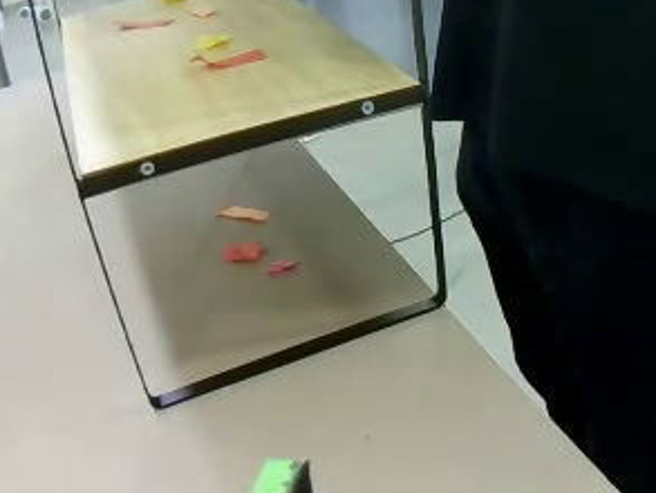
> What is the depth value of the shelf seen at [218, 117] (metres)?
Somewhere near 0.461 metres.
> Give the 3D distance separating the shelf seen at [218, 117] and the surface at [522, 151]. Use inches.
Roughly 11.5 inches.
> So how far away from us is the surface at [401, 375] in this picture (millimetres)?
Roughly 495 millimetres from the viewpoint.
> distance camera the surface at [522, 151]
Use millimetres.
Maybe 646 millimetres.
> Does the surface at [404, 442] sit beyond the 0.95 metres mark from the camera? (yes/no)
no
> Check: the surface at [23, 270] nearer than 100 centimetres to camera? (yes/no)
yes
